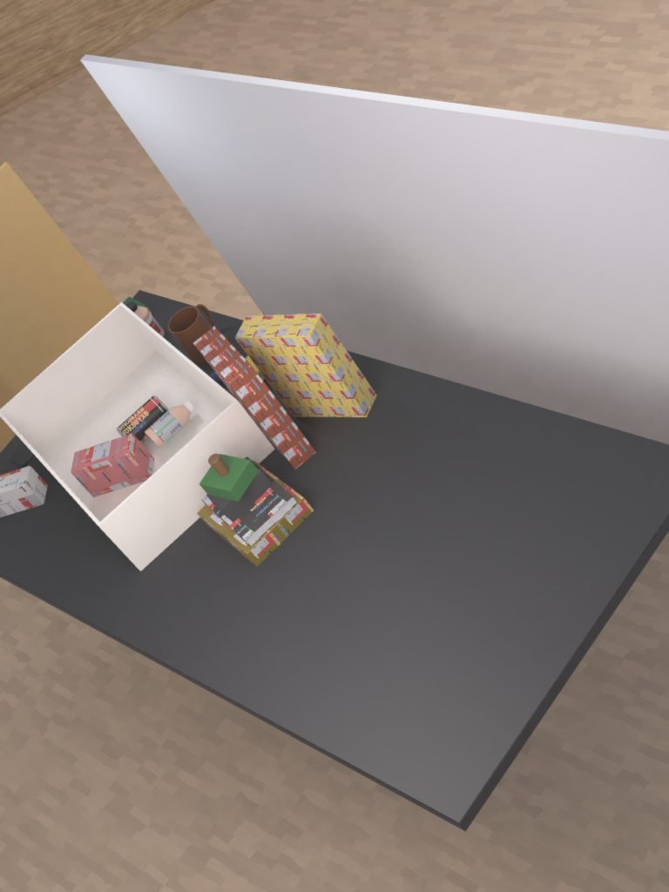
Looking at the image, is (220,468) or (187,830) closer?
(220,468)

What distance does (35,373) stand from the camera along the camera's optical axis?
198.86 inches

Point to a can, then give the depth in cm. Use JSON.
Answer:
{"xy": [143, 419], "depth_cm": 388.4}

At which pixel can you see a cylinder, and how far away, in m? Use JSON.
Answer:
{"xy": [219, 464], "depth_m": 3.440}

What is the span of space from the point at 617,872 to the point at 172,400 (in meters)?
1.48

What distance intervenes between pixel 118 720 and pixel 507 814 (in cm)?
123.5

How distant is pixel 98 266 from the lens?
6006 millimetres

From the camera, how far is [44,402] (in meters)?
4.03

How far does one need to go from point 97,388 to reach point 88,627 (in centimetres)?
98.0

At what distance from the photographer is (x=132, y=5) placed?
6.86 meters

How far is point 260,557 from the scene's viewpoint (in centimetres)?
347.8

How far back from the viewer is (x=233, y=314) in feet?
17.84

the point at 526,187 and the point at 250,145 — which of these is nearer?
the point at 526,187

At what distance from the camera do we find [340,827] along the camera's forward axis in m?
3.94

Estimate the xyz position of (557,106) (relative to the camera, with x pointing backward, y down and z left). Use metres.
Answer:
(-5.337, -1.088, -0.717)

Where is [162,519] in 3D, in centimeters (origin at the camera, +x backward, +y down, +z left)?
(-361.5, 16.0, 37.4)

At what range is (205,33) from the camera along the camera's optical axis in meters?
6.75

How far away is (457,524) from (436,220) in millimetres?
711

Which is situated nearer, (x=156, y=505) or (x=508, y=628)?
(x=508, y=628)
